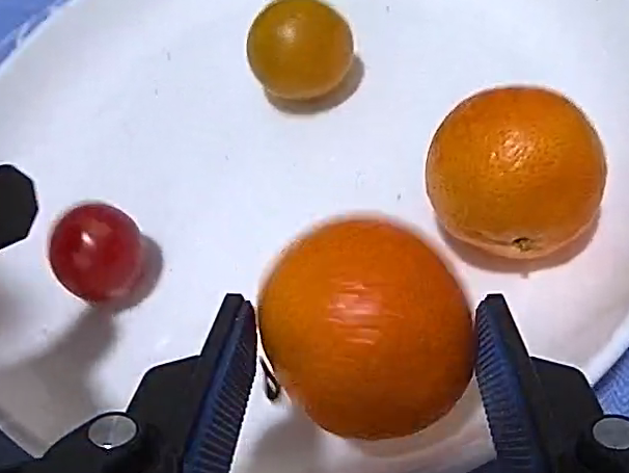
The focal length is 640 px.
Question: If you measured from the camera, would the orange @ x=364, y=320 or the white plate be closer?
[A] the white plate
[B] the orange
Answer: [B]

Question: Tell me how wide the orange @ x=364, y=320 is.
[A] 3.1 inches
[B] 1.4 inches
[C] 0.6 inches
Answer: [B]

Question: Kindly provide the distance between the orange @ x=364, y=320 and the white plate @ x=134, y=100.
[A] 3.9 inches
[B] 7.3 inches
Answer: [B]

